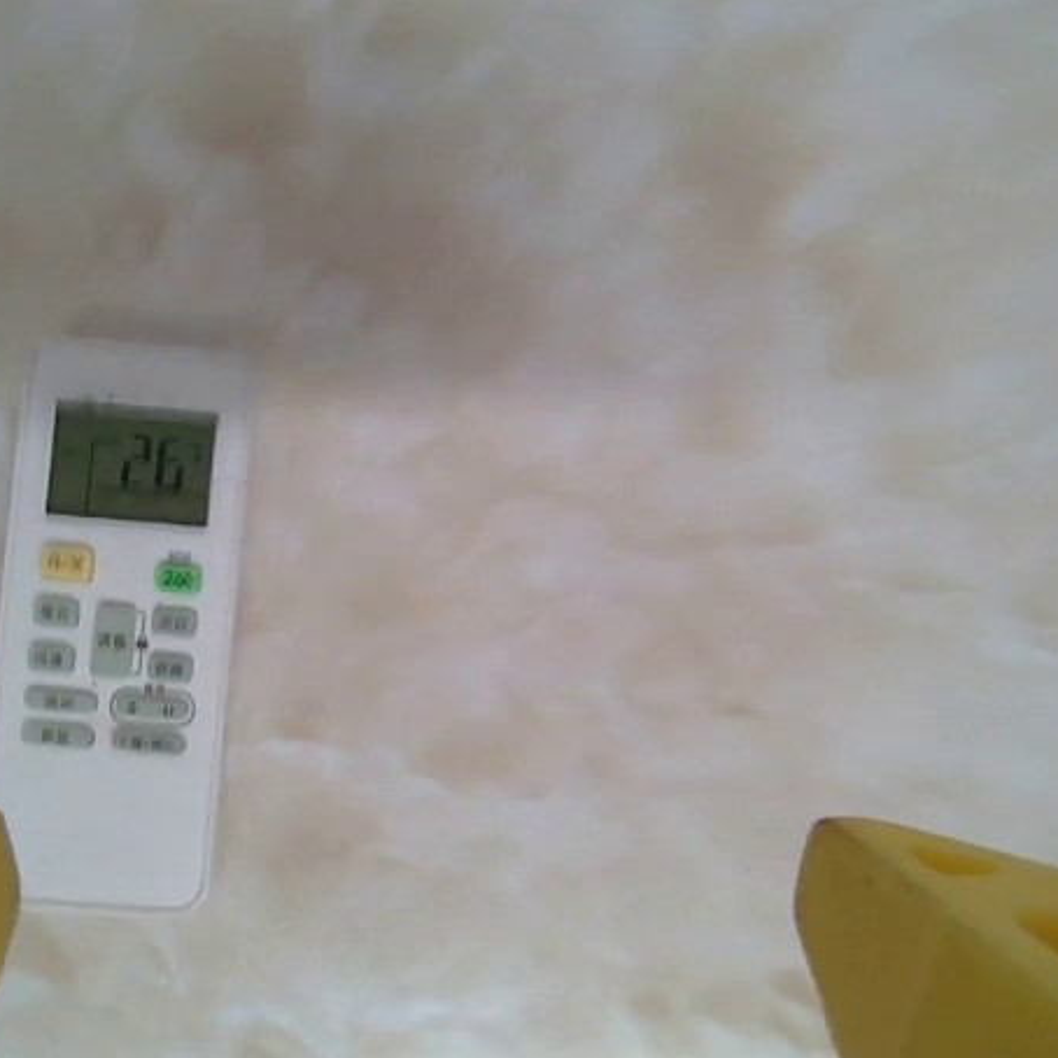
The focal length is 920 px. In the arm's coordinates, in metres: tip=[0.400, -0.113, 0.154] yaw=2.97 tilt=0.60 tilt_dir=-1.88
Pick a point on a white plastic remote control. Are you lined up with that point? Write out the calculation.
White plastic remote control: at (131, 448)
Going straight down, the gripper lands at: (352, 741)
Gap right in the image ~ -0.055 m
Gap up in the image ~ 0.070 m
Image right, in the arm's axes = (cos(yaw), sin(yaw)) = (cos(2.97), sin(2.97)) = (-0.985, 0.171)
Image up, in the arm's axes = (-sin(yaw), cos(yaw)) = (-0.171, -0.985)
Move = gap right * image right + gap up * image up = -0.055 * (-0.985, 0.171) + 0.070 * (-0.171, -0.985) = (0.042, -0.078) m
Goal = tip + move = (0.400, -0.113) + (0.042, -0.078) = (0.442, -0.191) m
Distance to move = sqrt(0.042**2 + (-0.078)**2) = 0.089 m
Lined up (within 0.02 m)? 0.089 >= 0.02, so no
